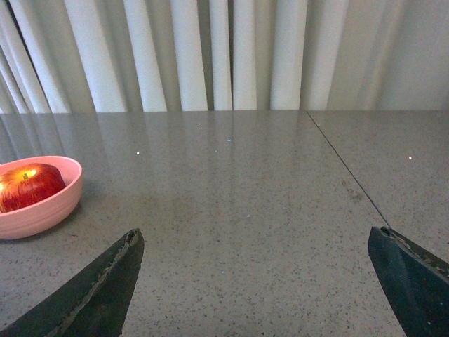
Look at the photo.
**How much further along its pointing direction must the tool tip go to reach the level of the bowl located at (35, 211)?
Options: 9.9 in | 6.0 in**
6.0 in

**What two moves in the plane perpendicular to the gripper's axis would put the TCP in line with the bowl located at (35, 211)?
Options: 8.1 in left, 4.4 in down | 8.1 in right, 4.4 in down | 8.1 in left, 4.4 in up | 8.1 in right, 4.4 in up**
8.1 in left, 4.4 in down

